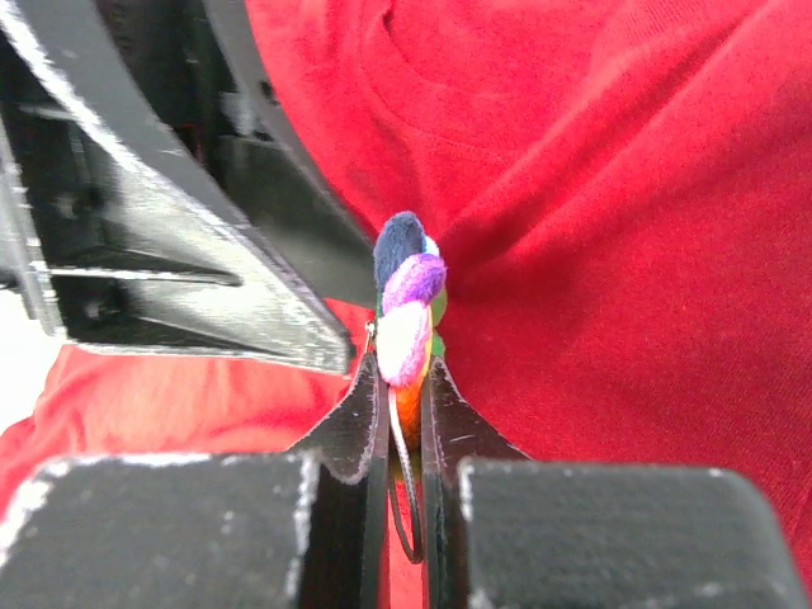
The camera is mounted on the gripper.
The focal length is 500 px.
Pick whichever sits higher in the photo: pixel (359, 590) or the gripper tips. the gripper tips
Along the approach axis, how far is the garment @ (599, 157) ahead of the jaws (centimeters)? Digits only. 4.2
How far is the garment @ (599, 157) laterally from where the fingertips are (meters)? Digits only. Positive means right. +0.055
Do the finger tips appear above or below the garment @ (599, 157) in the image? below
